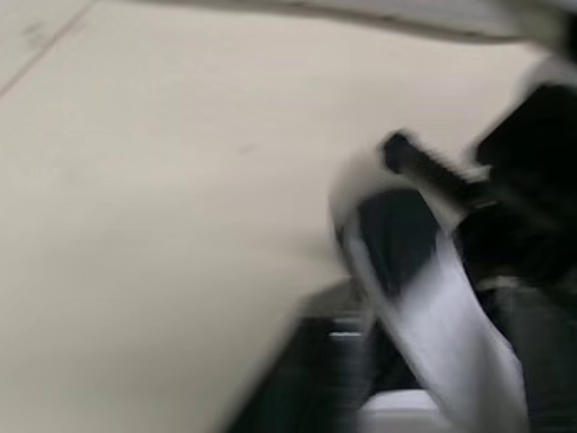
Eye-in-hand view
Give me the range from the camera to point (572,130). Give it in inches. The depth is 6.0 inches.
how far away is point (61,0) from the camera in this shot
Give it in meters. It's 0.375 meters away.
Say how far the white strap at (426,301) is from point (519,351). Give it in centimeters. That's roughly 1.3 centimeters.
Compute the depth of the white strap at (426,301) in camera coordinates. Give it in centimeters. Approximately 8.3 centimeters.
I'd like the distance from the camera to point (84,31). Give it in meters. Looks like 0.352 meters.
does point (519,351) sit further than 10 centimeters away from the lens nope
